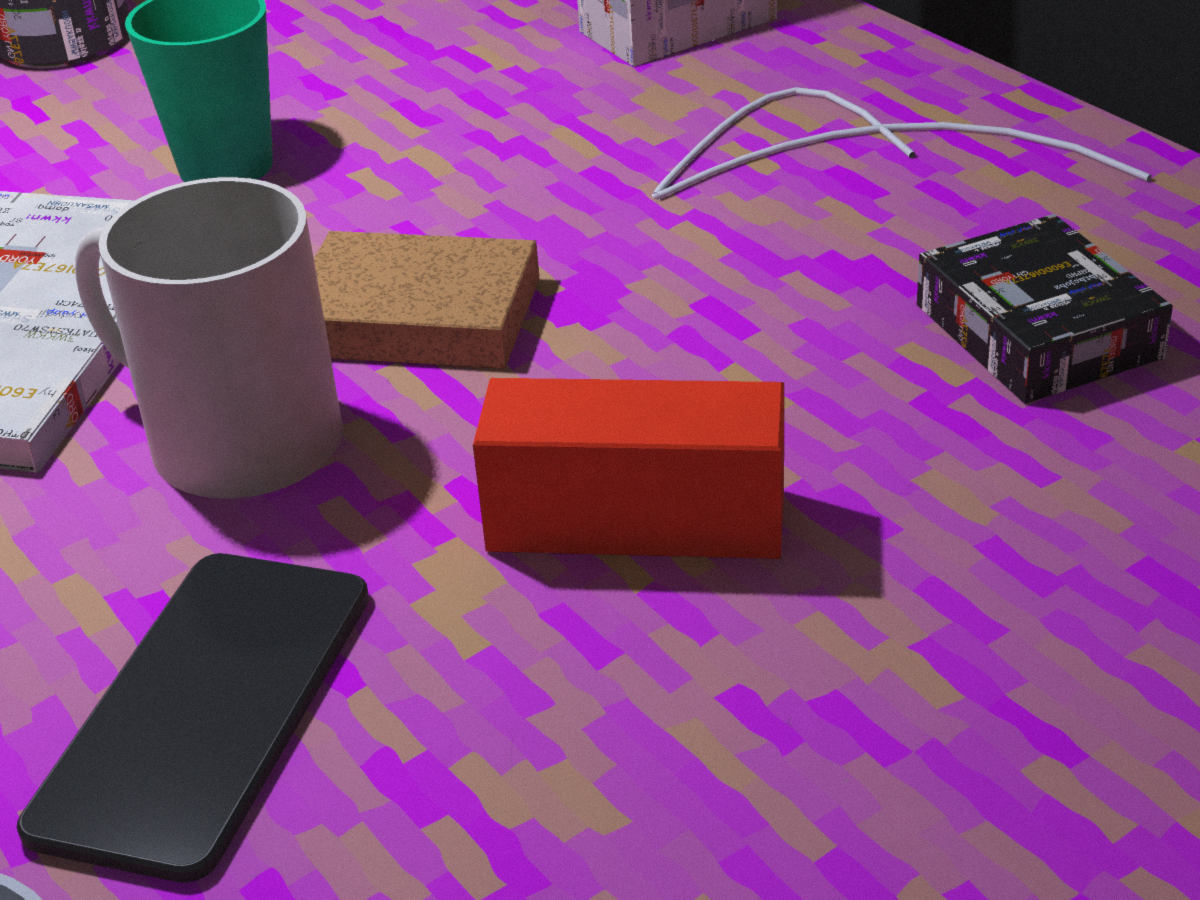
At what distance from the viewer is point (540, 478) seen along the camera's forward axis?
28.65 inches

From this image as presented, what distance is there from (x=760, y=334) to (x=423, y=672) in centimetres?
25.3

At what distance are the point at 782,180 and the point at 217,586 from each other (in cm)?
39.1

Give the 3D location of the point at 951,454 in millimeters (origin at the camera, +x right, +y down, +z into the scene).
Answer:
(146, 2, 788)

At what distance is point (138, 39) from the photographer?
949 mm

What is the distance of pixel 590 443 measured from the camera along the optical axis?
0.716 metres

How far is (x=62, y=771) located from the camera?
66.1 centimetres

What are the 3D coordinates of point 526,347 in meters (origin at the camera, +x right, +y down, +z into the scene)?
(-0.034, -0.047, 0.868)

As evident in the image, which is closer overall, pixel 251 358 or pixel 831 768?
pixel 831 768

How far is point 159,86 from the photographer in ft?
3.161

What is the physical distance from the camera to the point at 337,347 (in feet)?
2.836

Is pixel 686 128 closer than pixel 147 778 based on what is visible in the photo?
No

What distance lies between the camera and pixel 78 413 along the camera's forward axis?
84.3 centimetres

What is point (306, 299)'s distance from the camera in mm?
765

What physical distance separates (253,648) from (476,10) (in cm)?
57.3

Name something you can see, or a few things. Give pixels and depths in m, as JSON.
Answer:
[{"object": "mug", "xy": [220, 336], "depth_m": 0.744}, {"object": "cup", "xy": [208, 83], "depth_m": 0.956}]

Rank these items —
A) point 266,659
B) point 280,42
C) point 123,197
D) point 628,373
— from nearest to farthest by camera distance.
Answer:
point 266,659 < point 628,373 < point 123,197 < point 280,42

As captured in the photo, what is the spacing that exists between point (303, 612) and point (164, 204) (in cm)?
19.0
